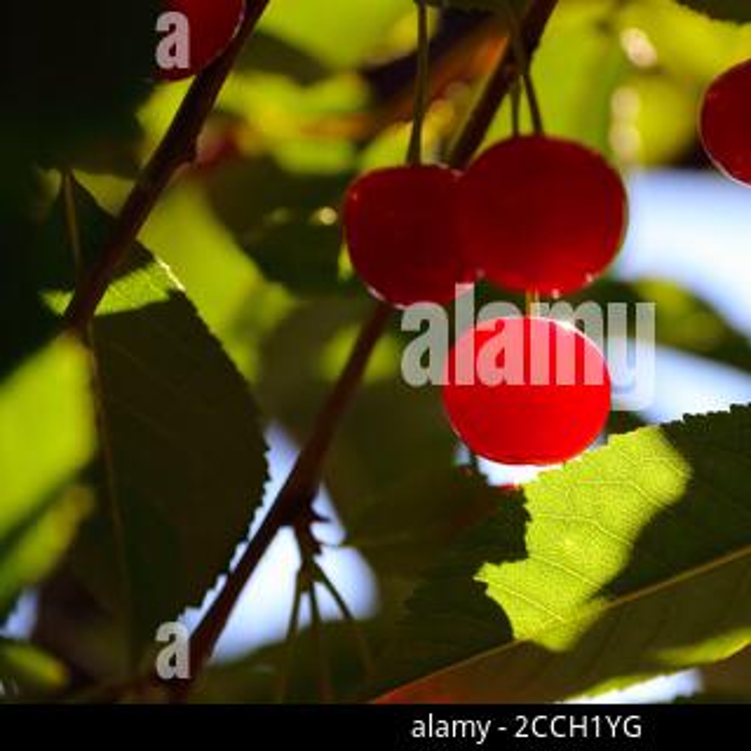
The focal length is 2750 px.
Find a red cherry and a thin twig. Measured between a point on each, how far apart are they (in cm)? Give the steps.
Red cherry: pixel (543, 214), depth ≈ 32.2 cm
Thin twig: pixel (287, 496), depth ≈ 37.4 cm
Offset in the image plane ≈ 4.9 cm
Depth offset = 37.4 - 32.2 = 5.2 cm
Total distance = sqrt(offset in the image plane^2 + depth offset^2) = sqrt(4.9^2 + 5.2^2) = 7.1 cm
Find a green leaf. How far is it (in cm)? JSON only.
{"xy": [651, 557], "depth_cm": 33.0}
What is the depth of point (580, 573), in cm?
32.7
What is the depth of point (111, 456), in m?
0.361
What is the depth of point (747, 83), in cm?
34.9
